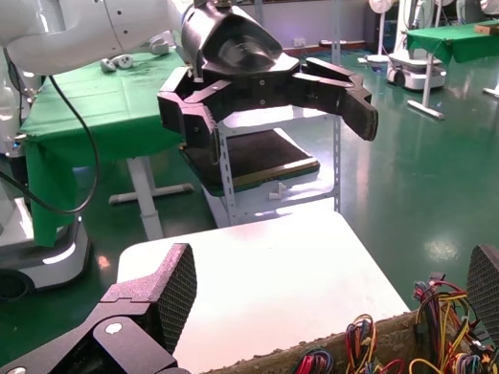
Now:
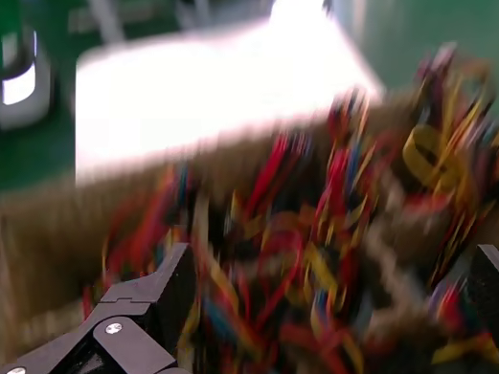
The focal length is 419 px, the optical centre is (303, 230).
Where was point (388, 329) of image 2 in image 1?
out of view
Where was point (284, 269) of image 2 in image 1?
out of view
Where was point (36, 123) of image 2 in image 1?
[69, 282]
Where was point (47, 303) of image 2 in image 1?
out of view
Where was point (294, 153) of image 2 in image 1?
[317, 364]
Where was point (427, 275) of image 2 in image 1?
out of view
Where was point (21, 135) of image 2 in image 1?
[52, 294]
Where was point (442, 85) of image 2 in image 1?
[435, 303]
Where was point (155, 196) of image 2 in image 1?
out of view
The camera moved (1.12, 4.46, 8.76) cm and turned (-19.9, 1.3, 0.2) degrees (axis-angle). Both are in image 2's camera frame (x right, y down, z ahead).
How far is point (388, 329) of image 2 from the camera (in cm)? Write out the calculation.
Match in image 1: out of view, so can't triangulate
Depth ~ 27.9 cm
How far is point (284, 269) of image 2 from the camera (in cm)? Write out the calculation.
Match in image 1: out of view, so can't triangulate
Depth ~ 30.0 cm
